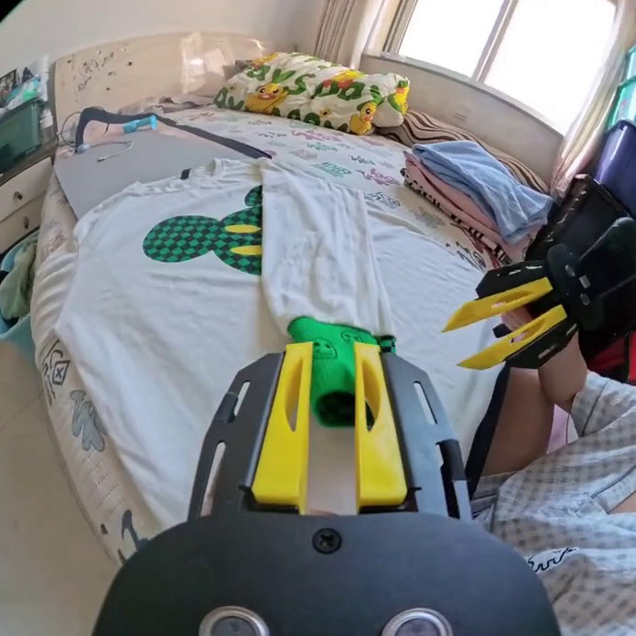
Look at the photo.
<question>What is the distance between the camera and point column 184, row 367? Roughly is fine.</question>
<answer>Looks like 27 centimeters.</answer>
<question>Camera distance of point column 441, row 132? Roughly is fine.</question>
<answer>Roughly 137 centimeters from the viewpoint.</answer>
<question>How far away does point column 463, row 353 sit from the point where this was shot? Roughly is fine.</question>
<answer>About 35 centimeters.</answer>
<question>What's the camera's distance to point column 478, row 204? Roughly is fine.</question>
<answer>Depth: 67 centimeters.</answer>
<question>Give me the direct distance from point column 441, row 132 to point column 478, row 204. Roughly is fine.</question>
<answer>Roughly 120 centimeters in a straight line.</answer>
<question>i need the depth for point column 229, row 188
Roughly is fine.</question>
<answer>Roughly 55 centimeters from the viewpoint.</answer>
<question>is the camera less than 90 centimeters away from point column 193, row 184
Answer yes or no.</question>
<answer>yes</answer>
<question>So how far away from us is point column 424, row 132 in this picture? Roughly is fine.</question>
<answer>The camera is 141 centimeters from point column 424, row 132.</answer>
